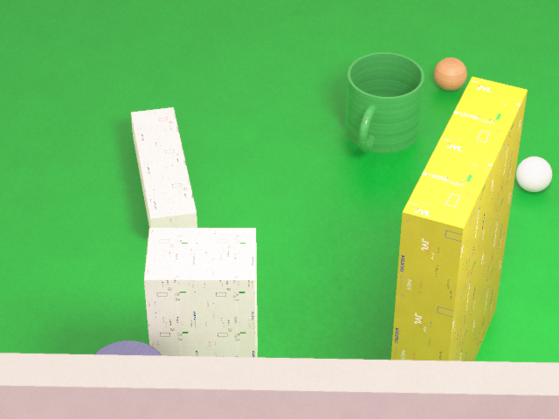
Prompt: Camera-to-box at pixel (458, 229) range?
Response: approximately 3.9 ft

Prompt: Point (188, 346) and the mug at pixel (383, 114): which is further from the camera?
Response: the mug at pixel (383, 114)

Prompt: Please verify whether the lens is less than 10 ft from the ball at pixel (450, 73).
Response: yep

